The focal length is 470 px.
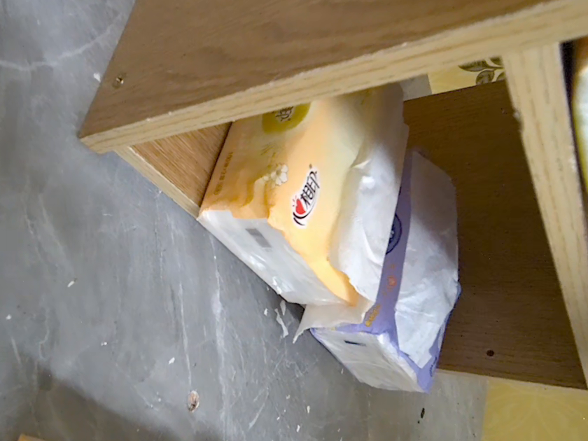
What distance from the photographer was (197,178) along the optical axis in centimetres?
23.5

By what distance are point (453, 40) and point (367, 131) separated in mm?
153

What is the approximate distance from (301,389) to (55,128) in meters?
0.25

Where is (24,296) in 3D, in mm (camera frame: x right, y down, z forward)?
(-109, 29, 171)

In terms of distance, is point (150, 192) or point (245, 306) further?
point (245, 306)

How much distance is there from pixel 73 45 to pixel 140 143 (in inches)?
2.25

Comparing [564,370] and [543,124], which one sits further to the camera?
[564,370]

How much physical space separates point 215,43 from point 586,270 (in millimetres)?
166

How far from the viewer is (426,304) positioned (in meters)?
0.29

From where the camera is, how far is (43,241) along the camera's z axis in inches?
7.07

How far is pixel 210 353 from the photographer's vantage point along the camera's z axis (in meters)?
0.27

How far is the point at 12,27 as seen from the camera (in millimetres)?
172

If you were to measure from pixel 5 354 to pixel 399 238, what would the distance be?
0.771 ft

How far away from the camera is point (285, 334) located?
1.108ft

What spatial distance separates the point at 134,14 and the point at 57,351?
15.5cm

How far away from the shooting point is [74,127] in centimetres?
19.6

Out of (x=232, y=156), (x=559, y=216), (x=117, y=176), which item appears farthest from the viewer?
(x=232, y=156)

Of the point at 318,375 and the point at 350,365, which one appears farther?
the point at 318,375

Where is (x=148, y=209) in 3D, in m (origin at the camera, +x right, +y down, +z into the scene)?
(-0.076, -0.005, 0.231)

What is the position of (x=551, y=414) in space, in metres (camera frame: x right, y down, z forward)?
(0.419, 0.308, 0.888)

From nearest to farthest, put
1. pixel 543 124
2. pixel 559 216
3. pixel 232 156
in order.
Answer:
pixel 543 124 → pixel 559 216 → pixel 232 156

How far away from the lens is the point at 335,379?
40.1 cm

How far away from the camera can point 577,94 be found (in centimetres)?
13.2
